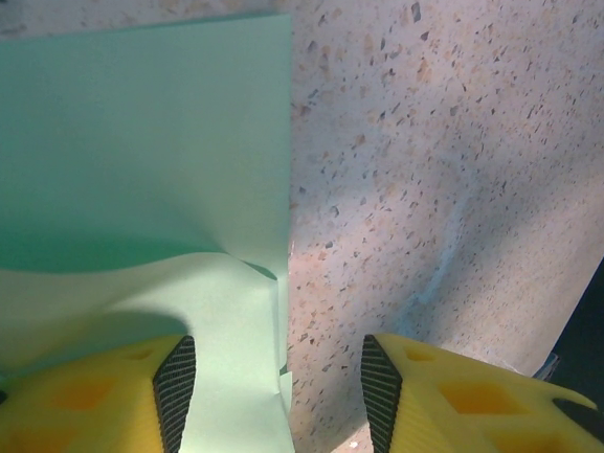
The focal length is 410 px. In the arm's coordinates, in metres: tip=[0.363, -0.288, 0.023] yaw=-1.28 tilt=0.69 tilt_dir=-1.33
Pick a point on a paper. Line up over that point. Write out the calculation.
Paper: pixel (113, 171)
Spot straight below the gripper: (245, 322)
Gap right in the picture ≈ -0.023 m
Gap up in the picture ≈ 0.048 m
Picture right, in the arm's axes = (cos(yaw), sin(yaw)) = (cos(-1.28), sin(-1.28)) = (0.287, -0.958)
Picture up, in the arm's axes = (-sin(yaw), cos(yaw)) = (0.958, 0.287)
Move = gap right × picture right + gap up × picture up = -0.023 × (0.287, -0.958) + 0.048 × (0.958, 0.287) = (0.039, 0.036) m
New position = tip + move = (0.363, -0.288) + (0.039, 0.036) = (0.402, -0.252) m
Distance to move = √(0.039² + 0.036²) = 0.053 m
Lined up before the move (within 0.02 m)? 0.053 ≥ 0.02, so no
